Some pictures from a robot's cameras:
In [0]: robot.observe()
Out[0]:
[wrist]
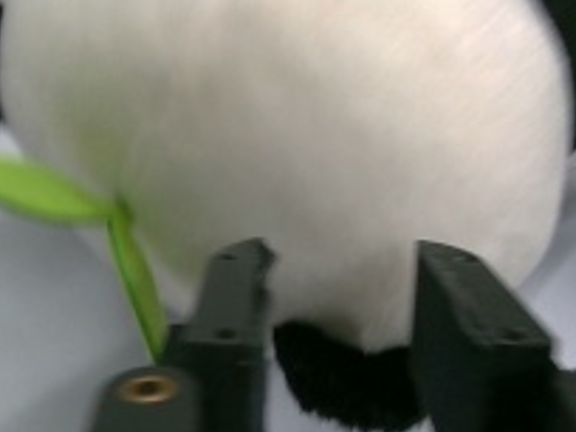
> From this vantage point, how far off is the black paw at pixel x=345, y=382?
Around 120 mm.
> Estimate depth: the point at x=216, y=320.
Around 76 mm.
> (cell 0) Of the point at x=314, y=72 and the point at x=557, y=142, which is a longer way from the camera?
The point at x=557, y=142.
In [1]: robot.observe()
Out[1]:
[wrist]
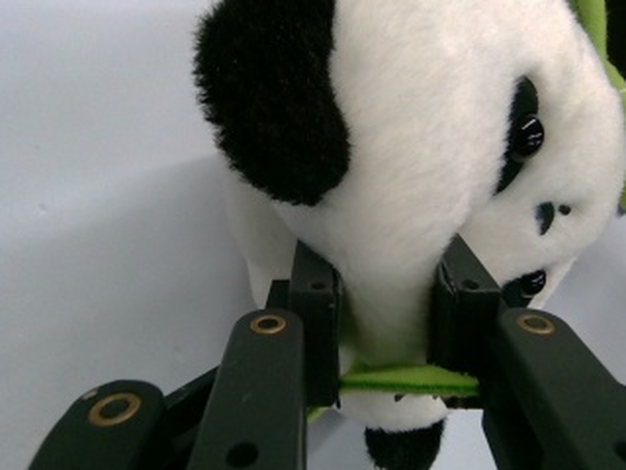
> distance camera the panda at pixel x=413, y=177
Around 96 mm.
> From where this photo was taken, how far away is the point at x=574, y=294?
Around 297 mm.
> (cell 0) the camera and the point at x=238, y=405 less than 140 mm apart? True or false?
True.
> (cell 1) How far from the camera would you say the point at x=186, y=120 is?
Around 175 mm.
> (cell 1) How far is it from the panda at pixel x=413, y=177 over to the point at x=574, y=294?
Around 268 mm.
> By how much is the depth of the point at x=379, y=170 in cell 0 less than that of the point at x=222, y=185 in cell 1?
60 mm.
